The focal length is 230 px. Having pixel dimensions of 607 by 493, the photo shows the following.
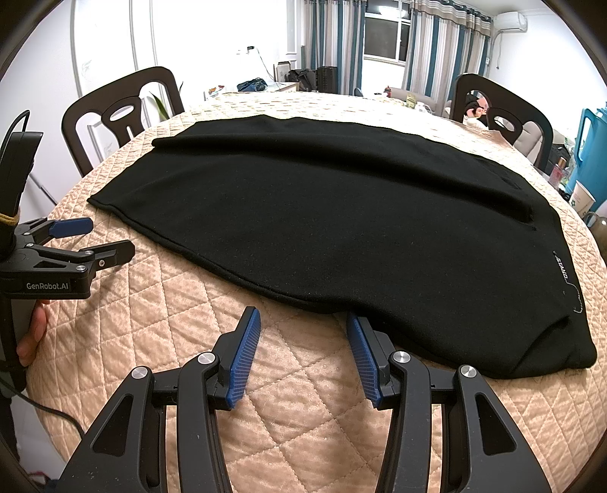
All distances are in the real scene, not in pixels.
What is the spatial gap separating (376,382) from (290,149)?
0.234 m

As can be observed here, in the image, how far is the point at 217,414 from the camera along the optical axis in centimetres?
8.8

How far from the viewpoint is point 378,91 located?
324.0cm

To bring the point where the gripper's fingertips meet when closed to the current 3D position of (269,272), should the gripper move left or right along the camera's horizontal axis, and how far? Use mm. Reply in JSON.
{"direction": "left", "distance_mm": 20}

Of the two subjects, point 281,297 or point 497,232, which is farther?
point 497,232

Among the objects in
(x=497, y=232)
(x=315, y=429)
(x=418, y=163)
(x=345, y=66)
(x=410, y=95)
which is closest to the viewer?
(x=315, y=429)

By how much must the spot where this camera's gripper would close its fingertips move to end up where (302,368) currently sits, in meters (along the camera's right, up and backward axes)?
(-0.001, -0.021, 0.022)

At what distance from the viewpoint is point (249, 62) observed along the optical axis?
1951 mm

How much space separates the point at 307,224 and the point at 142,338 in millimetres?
138

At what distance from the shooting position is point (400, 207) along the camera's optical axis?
0.596 ft

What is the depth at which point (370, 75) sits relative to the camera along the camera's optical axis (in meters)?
3.072

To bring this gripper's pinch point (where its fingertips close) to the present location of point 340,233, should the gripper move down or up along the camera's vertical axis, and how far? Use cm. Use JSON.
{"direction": "up", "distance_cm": 5.1}

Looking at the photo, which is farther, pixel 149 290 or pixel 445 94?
pixel 445 94

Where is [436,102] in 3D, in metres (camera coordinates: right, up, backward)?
(2.258, 2.554, -2.817)

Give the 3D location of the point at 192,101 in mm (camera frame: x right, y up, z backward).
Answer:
(-927, 1291, -1501)

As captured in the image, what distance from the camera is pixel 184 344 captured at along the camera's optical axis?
0.113 m

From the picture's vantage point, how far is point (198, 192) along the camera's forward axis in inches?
7.85

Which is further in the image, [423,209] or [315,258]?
[423,209]

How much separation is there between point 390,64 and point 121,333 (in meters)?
4.569

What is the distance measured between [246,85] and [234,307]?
2.507m

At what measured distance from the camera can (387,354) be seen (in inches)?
3.16

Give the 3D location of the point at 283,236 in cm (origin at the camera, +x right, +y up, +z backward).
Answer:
(-1.2, 1.2, -16.0)

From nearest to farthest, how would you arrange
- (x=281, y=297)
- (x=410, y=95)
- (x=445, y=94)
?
(x=281, y=297) < (x=410, y=95) < (x=445, y=94)

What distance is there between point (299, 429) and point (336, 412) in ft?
0.063

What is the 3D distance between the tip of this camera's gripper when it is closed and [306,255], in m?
0.040

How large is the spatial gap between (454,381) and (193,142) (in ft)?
1.165

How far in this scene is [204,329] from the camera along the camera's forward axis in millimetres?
120
